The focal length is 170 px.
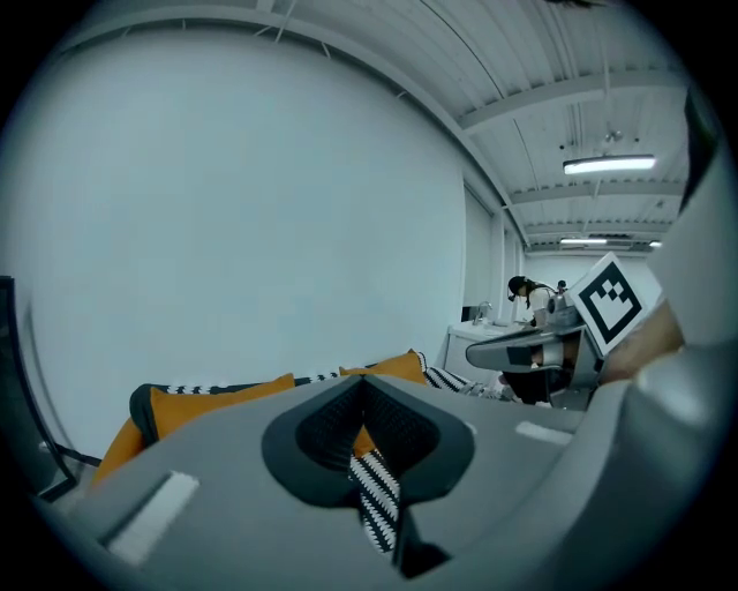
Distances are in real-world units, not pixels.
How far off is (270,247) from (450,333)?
148.4 cm

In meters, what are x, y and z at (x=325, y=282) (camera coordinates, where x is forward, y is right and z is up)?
(0.788, -0.197, 0.056)

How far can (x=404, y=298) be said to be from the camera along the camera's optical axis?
3.573ft

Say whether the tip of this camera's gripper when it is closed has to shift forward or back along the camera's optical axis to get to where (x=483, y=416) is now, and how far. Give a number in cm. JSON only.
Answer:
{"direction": "back", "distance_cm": 5.4}

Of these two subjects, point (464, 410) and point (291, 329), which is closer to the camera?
point (464, 410)

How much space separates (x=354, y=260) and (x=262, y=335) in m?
0.552

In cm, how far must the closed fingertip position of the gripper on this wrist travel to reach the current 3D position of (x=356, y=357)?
85.4

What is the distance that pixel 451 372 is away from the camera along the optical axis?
1426 millimetres

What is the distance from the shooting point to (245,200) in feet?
1.834

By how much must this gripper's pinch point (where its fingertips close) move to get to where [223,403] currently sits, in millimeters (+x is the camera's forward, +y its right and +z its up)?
(282, -461, -289)

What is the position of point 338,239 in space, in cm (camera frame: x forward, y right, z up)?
(81.0, -14.4, 26.6)

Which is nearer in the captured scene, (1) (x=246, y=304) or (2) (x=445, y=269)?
(1) (x=246, y=304)

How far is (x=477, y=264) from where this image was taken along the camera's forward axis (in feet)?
7.506

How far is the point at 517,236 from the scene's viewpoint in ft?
11.780

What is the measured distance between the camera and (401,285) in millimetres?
1071

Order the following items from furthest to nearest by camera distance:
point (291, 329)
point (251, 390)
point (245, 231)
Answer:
point (291, 329) > point (245, 231) > point (251, 390)

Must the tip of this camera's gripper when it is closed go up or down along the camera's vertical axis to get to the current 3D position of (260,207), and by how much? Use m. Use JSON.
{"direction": "up", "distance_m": 0.410}

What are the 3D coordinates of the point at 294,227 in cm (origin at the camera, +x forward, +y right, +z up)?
(68.9, -31.8, 28.7)

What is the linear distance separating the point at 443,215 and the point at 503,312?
2685mm

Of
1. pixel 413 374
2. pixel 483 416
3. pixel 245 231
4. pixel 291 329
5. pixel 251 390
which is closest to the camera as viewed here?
pixel 483 416

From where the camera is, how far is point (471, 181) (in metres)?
1.979

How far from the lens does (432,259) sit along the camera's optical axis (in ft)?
4.118

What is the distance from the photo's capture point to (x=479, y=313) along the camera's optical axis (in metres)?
1.710

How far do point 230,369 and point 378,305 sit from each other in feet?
2.570

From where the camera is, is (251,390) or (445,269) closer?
(251,390)

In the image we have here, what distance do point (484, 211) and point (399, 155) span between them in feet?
7.726

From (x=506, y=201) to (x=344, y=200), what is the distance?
3246 millimetres
